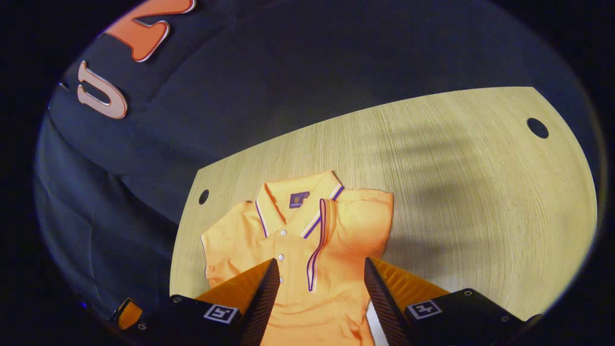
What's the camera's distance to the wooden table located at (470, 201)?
I'd say 17.0 cm.

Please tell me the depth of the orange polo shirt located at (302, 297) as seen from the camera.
It's 20.6 cm away.

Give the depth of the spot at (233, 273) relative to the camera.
About 27.7 cm.

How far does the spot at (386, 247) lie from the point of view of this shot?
Approximately 20.0 cm.

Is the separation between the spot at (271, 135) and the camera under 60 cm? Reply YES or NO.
YES

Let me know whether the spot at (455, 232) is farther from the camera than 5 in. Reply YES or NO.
YES

